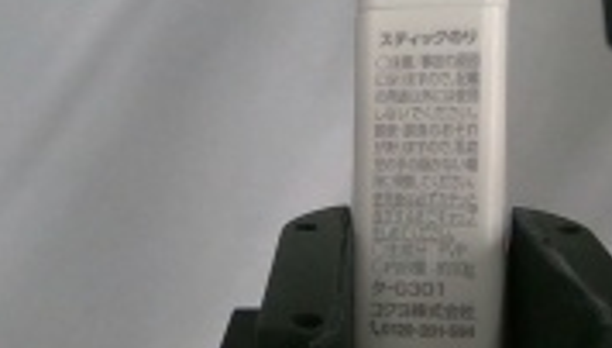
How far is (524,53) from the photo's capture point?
0.201 meters

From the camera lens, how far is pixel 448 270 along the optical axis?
8.2 cm

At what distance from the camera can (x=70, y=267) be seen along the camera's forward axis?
0.528 ft

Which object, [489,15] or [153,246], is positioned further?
[153,246]

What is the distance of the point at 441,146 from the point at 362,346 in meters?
0.024

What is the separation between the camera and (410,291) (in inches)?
3.25

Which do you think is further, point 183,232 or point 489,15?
point 183,232

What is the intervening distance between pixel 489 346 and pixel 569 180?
13.2cm

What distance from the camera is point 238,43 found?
0.582 feet

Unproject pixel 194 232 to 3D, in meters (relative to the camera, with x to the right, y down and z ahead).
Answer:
(-0.024, 0.013, 0.169)

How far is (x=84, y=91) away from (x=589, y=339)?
4.91 inches

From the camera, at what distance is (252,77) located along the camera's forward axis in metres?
0.177

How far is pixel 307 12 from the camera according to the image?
0.601ft

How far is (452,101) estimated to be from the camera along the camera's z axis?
0.272ft

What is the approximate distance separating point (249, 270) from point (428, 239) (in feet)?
0.310

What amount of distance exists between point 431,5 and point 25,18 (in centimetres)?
10.8

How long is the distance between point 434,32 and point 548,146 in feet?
0.421

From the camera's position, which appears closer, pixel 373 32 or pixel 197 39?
pixel 373 32

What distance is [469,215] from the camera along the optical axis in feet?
0.269

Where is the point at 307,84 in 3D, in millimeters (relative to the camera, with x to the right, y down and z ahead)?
(1, -21, 181)

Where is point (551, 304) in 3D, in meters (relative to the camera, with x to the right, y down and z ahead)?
(0.027, 0.015, 0.080)
